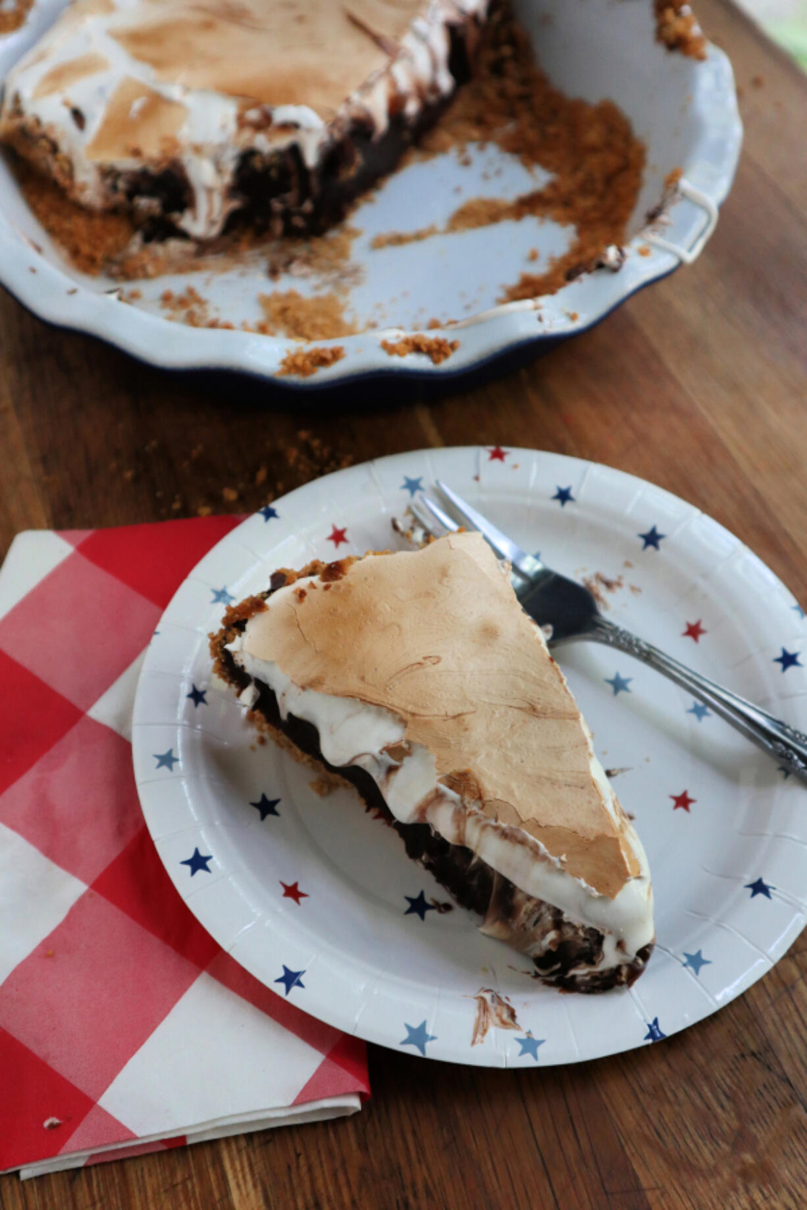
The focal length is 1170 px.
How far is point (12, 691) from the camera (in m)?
0.291
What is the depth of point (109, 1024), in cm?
25.2
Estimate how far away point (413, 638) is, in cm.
25.8
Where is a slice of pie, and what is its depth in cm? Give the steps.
Pixel: (455, 744)
Edge pixels: (287, 570), (647, 959)
Span in the image = √((647 − 287)² + (959 − 570)²) = 530 px
Real span ≈ 11.5 cm
Distance = focal length × real span ÷ span in the image = 1170 × 11.5 ÷ 530 = 25.4 cm
